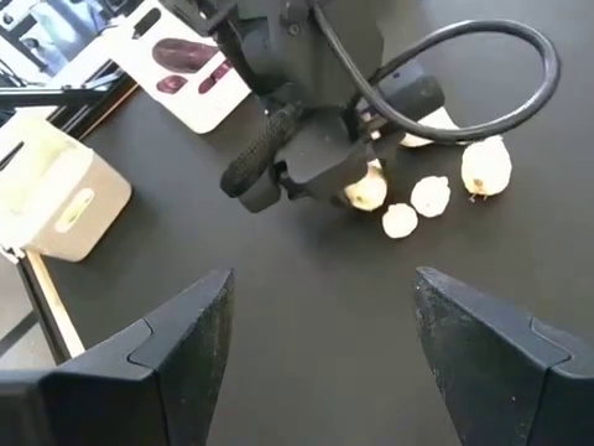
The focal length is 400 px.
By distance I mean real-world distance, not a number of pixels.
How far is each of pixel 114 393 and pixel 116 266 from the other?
0.48m

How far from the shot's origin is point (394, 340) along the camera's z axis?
34.6 centimetres

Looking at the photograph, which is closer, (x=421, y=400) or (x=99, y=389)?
(x=99, y=389)

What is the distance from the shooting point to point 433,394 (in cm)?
32.1

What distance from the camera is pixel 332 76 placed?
241 mm

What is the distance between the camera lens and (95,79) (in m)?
0.62

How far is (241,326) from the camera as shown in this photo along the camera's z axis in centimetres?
40.0

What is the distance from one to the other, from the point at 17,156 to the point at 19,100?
7.6 centimetres

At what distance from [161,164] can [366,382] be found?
1.221 ft

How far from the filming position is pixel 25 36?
2.46 meters

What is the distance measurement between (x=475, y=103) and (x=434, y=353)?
0.38m

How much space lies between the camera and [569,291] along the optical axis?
0.32 m

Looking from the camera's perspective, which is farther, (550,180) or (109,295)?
(109,295)

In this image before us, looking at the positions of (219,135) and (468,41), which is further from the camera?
(219,135)

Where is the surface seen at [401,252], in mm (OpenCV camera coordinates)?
(97, 27, 374)

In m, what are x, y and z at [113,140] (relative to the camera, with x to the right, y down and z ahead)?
(-0.269, -0.121, 0.587)

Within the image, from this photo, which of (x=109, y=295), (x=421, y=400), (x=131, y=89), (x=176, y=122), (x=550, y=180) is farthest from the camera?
(x=131, y=89)

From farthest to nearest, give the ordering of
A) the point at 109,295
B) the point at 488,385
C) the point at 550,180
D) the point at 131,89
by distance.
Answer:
the point at 131,89, the point at 109,295, the point at 550,180, the point at 488,385

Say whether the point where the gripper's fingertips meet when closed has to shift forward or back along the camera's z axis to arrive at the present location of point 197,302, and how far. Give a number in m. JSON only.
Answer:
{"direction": "back", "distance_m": 0.027}

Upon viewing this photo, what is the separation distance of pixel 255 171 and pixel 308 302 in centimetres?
13.8

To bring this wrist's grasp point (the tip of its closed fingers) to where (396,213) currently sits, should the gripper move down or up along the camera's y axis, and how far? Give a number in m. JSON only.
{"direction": "up", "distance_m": 0.027}

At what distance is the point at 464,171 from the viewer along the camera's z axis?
36.2cm

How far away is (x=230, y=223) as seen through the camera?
1.490 feet

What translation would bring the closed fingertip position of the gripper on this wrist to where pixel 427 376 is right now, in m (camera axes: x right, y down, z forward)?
(0.096, 0.106, 0.218)

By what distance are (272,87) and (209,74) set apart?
206 mm

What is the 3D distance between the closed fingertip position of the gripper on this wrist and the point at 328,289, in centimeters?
27.9

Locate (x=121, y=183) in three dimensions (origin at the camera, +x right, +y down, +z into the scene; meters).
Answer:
(-0.219, -0.049, 0.502)
